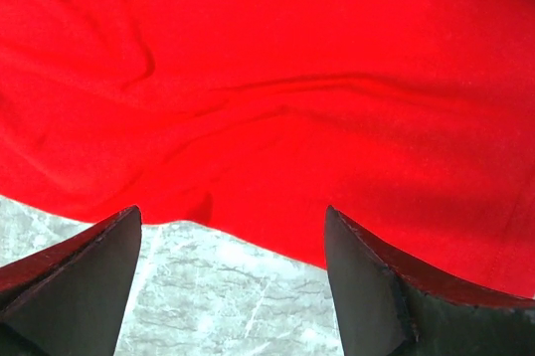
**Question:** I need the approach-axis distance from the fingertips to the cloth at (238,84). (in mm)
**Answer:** 88

